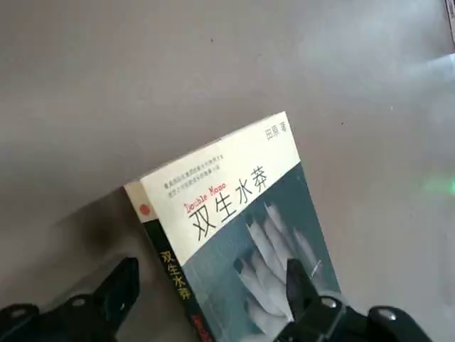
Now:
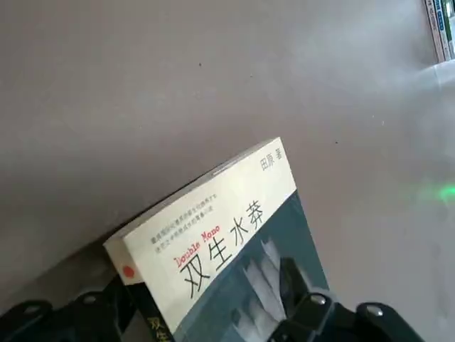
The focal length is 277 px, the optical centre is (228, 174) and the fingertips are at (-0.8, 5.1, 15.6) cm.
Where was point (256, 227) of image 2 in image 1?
[260, 190]
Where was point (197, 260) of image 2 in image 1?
[204, 210]
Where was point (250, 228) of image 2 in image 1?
[254, 190]
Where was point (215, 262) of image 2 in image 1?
[221, 215]
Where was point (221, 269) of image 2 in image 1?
[226, 221]
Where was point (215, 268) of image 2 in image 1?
[221, 219]
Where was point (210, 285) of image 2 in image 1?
[215, 233]
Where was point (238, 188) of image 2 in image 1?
[244, 153]
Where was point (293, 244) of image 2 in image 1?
[296, 213]
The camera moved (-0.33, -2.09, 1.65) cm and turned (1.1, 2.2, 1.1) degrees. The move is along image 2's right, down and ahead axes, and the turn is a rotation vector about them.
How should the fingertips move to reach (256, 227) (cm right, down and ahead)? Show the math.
Same point in image 1: (260, 190)
Lens distortion: small
Corrected for the turn = (260, 190) rotated by (-1.1, -2.2, -1.1) degrees = (250, 195)
Shift in y = 195 - 227 = -32 px
Pixels from centre = 195 - 174 = 21 px
Depth = (focal length × move down - pixels from centre × move ahead) / shift = (277 × (-2.09) - 21 × 1.65) / (-32) = (-578.93 - 34.65) / (-32) = -613.58 / (-32) = 19.2 cm
Right of the camera = (x - centre x) × depth / focal length = (256 - 228) × 19.2 / 277 = 1.9 cm
Down from the camera = (y - centre y) × depth / focal length = (227 - 174) × 19.2 / 277 = 3.7 cm
Offset = (right, down, depth) - fingertips = (1.9, 3.7, 19.2) - (-0.8, 5.1, 15.6) = (2.7, -1.4, 3.6) cm
Would the fingertips close on that exact spot? no
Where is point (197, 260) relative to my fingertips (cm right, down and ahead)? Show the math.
Same point in image 1: (204, 210)
Lens distortion: small
Corrected for the turn = (204, 210) rotated by (-1.1, -2.2, -1.1) degrees = (194, 216)
Shift in y = 216 - 260 = -44 px
Pixels from centre = 216 - 174 = 42 px
Depth = (focal length × move down - pixels from centre × move ahead) / shift = (277 × (-2.09) - 42 × 1.65) / (-44) = (-578.93 - 69.3) / (-44) = -648.23 / (-44) = 14.7 cm
Right of the camera = (x - centre x) × depth / focal length = (197 - 228) × 14.7 / 277 = -1.6 cm
Down from the camera = (y - centre y) × depth / focal length = (260 - 174) × 14.7 / 277 = 4.6 cm
Offset = (right, down, depth) - fingertips = (-1.6, 4.6, 14.7) - (-0.8, 5.1, 15.6) = (-0.8, -0.5, -0.9) cm
Would the fingertips close on that exact spot? yes
